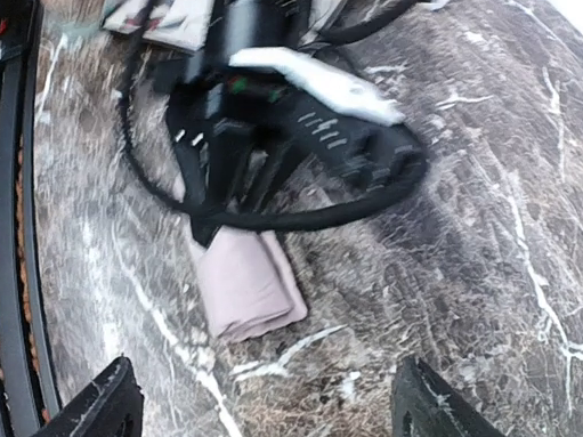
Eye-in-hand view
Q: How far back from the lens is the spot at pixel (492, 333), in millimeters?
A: Around 233 mm.
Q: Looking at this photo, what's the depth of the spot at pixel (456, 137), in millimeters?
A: About 305 mm.
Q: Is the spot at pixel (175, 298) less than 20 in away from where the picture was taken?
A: yes
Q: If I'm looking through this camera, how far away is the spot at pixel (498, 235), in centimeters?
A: It's about 26.7 cm away.
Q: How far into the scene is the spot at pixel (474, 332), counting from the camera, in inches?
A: That's 9.2 in.
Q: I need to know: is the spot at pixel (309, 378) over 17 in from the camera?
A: no
